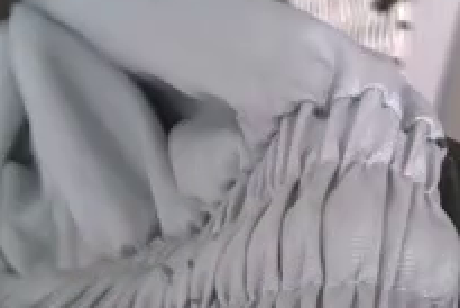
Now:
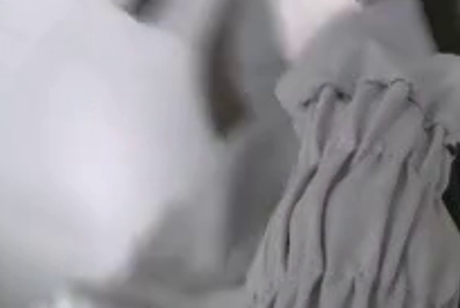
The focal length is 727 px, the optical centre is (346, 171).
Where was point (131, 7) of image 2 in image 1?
out of view
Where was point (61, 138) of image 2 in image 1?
out of view
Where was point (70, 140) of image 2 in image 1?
out of view
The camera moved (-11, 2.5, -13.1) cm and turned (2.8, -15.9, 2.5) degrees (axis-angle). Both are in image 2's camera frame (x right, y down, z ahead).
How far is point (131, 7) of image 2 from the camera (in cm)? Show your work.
Match in image 1: out of view, so can't triangulate
Estimated depth: about 90.8 cm
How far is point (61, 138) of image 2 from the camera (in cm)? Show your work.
Match in image 1: out of view, so can't triangulate
Estimated depth: about 86.3 cm
